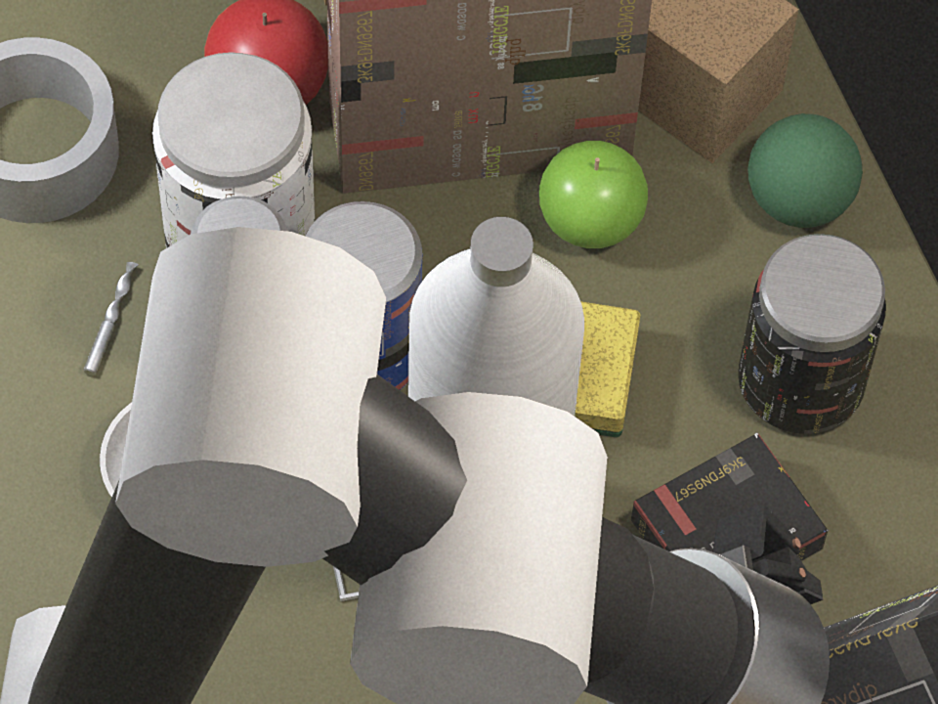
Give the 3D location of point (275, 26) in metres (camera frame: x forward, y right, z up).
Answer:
(1.955, -0.113, 0.190)

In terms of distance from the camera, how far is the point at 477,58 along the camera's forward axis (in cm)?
187.2

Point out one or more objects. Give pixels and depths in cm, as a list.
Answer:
- box [714,66]: 192.4 cm
- ball [805,170]: 192.4 cm

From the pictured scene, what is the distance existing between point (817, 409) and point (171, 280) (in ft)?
2.151

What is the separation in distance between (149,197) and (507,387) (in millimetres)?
400

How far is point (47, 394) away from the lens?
1915mm

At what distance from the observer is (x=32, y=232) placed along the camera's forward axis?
1965 mm

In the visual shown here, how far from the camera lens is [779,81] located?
2005 millimetres

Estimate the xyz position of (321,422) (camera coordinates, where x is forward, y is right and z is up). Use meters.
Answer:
(1.273, -0.056, -0.027)

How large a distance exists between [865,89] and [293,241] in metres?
1.462

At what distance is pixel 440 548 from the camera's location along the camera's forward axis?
129.9cm

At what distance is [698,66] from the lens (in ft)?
6.322

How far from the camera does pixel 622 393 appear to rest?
1894mm

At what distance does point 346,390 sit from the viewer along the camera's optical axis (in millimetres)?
1289

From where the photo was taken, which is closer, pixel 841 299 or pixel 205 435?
pixel 205 435

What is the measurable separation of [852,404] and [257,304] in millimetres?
684

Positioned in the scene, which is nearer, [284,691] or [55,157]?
[284,691]

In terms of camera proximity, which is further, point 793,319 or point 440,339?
point 793,319
